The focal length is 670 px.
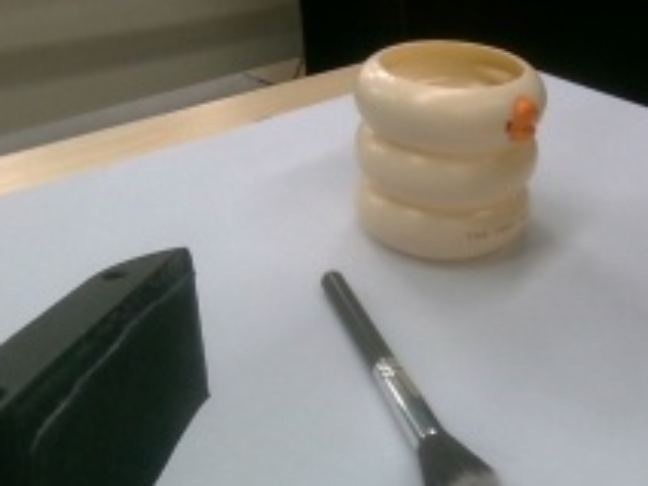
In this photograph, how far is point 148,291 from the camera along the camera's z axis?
0.084m

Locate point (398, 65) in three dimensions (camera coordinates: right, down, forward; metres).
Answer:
(0.043, -0.099, 0.369)

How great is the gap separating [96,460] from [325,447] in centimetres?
19.9

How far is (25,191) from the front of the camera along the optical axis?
44.0cm

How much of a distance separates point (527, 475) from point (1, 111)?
4.989ft

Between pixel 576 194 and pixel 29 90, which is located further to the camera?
pixel 29 90

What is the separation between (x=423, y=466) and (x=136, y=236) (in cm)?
22.4

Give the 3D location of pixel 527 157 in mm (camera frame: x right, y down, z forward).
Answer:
(108, -46, 340)

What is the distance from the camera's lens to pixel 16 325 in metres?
0.332

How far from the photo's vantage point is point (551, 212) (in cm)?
40.4

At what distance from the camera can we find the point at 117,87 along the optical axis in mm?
1663

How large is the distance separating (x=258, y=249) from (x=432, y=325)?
11.2 centimetres

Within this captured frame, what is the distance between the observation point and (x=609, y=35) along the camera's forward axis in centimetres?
104.4

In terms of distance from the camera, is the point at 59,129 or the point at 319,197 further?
the point at 59,129

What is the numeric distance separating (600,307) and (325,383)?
14.7 cm

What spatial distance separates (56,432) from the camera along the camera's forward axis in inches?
2.64

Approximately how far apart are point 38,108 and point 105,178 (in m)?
1.235

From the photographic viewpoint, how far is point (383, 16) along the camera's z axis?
152.6 centimetres

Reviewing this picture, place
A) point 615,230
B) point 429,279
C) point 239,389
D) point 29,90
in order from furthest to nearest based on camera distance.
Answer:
point 29,90 > point 615,230 > point 429,279 > point 239,389

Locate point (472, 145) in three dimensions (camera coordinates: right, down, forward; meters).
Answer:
(0.073, -0.048, 0.317)

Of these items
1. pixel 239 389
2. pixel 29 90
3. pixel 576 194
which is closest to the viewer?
pixel 239 389

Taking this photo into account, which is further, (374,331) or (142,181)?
(142,181)

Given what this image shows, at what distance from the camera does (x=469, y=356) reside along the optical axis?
29.9 centimetres
